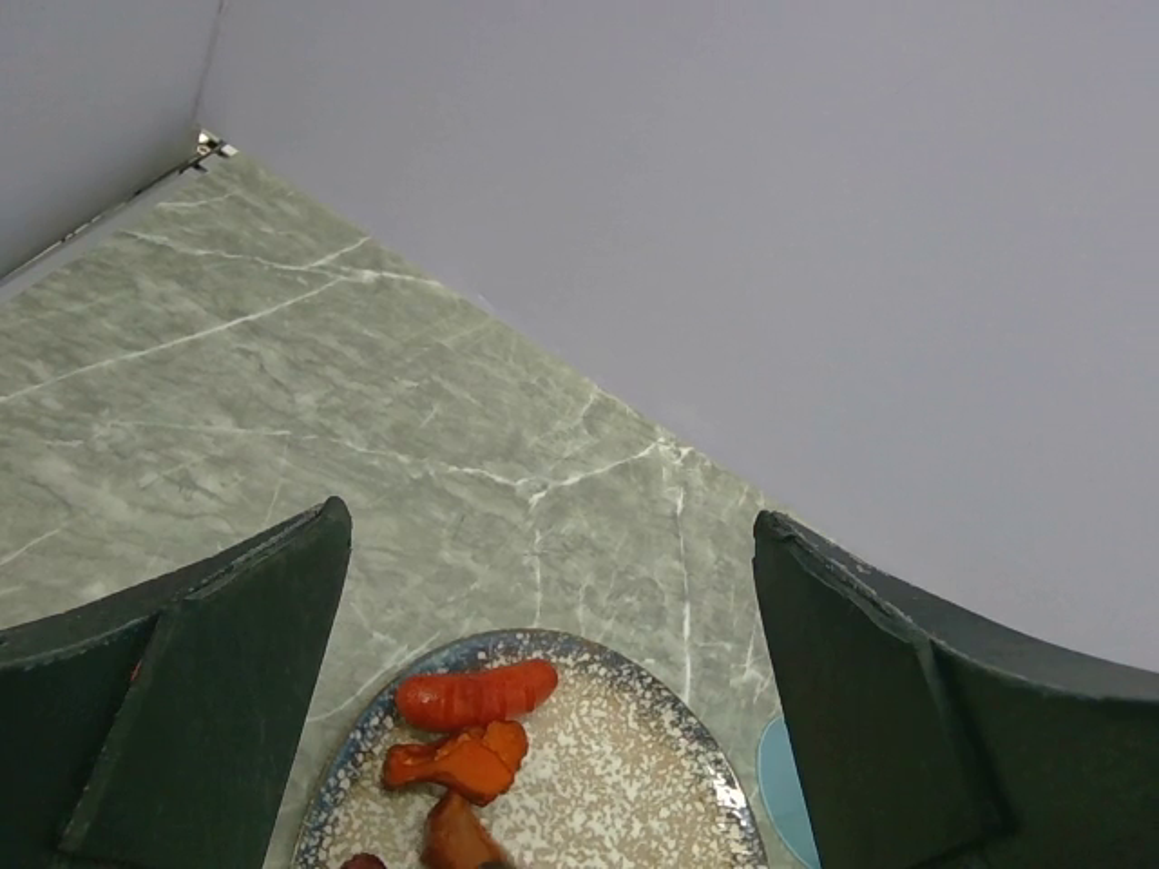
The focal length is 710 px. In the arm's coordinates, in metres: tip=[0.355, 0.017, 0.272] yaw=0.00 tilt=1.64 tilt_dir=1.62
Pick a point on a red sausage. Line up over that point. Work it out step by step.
Red sausage: at (453, 701)
Spot straight below the gripper: (242, 825)
Error right in the picture ≈ 0.073 m
Error up in the picture ≈ 0.060 m
Picture right, in the arm's axes = (cos(yaw), sin(yaw)) = (cos(0.00), sin(0.00)) = (1.000, 0.000)
Picture up, in the arm's axes = (-sin(yaw), cos(yaw)) = (0.000, 1.000)
Move = error right × picture right + error up × picture up = 0.073 × (1.000, 0.000) + 0.060 × (0.000, 1.000) = (0.073, 0.060) m
Goal = tip + move = (0.355, 0.017) + (0.073, 0.060) = (0.428, 0.077) m
Distance to move = √(0.073² + 0.060²) = 0.094 m
Already lined up (within 0.02 m)? 0.094 ≥ 0.02, so no
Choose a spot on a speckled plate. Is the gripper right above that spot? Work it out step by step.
Speckled plate: at (625, 783)
Spot straight below the gripper: (242, 825)
Error right in the picture ≈ 0.197 m
Error up in the picture ≈ 0.052 m
Picture right, in the arm's axes = (cos(yaw), sin(yaw)) = (cos(0.00), sin(0.00)) = (1.000, 0.000)
Picture up, in the arm's axes = (-sin(yaw), cos(yaw)) = (0.000, 1.000)
Move = error right × picture right + error up × picture up = 0.197 × (1.000, 0.000) + 0.052 × (0.000, 1.000) = (0.197, 0.052) m
Goal = tip + move = (0.355, 0.017) + (0.197, 0.052) = (0.552, 0.069) m
Distance to move = √(0.197² + 0.052²) = 0.204 m
Lined up (within 0.02 m)? 0.204 ≥ 0.02, so no
